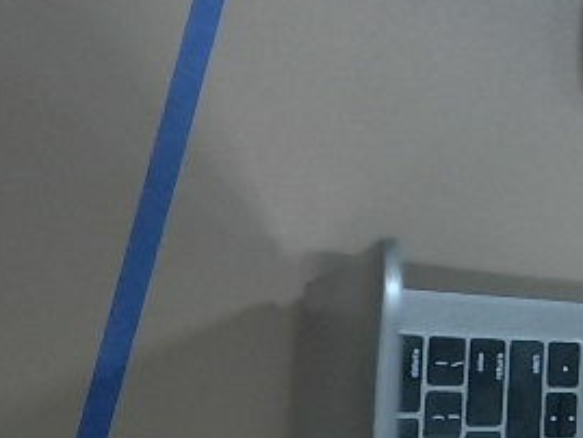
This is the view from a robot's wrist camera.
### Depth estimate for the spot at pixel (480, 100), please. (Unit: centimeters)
It's 36.8 cm away.

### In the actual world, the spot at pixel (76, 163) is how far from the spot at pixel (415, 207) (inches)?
That's roughly 4.8 in.

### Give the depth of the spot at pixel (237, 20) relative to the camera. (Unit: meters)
Roughly 0.323 m.

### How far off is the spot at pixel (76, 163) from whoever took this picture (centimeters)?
It's roughly 29.8 cm from the lens.

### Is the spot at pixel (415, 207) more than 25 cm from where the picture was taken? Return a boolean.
True

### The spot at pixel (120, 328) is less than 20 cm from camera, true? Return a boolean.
False

